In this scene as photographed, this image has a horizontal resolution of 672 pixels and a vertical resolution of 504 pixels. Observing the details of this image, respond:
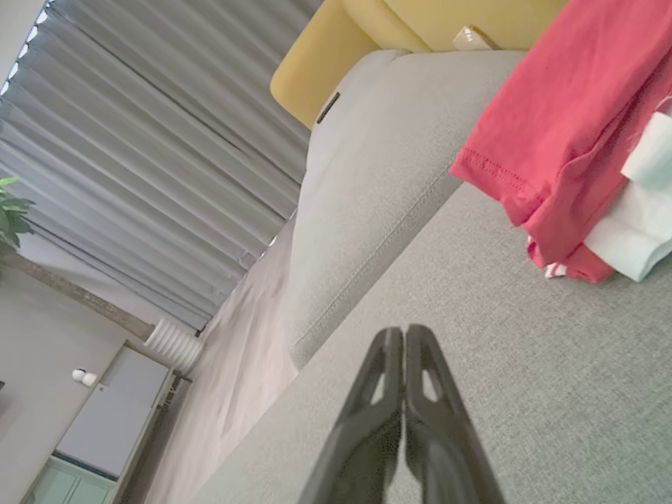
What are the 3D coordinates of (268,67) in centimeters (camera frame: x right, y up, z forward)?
(-46.1, 130.0, 364.4)

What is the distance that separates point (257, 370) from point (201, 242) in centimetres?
222.4

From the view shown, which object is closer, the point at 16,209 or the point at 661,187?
the point at 661,187

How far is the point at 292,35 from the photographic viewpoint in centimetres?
357.0

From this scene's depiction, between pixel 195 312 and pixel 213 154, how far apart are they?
1388 millimetres

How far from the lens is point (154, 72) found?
366.7cm

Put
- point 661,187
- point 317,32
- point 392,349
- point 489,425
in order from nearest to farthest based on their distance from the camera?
point 392,349, point 661,187, point 489,425, point 317,32

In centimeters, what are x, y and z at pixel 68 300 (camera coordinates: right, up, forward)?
(-192.8, -36.2, 370.9)

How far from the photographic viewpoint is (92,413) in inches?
101.90

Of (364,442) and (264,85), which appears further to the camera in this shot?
(264,85)

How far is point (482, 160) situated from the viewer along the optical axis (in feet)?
0.879

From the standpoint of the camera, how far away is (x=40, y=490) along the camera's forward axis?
82.73 inches

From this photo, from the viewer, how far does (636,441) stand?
141mm

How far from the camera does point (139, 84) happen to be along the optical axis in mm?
3691

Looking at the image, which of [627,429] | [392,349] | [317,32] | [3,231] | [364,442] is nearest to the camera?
[364,442]

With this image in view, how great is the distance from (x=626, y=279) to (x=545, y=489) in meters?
0.091

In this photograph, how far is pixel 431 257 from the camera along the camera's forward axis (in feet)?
1.179

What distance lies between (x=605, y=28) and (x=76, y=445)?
108.99 inches

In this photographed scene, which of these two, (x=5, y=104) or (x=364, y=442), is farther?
(x=5, y=104)

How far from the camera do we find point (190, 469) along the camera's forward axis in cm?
206.2

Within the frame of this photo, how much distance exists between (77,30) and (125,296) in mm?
1938

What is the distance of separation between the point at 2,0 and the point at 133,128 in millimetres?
1077

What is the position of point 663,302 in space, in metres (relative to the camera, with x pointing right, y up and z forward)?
(0.122, -0.018, 0.164)
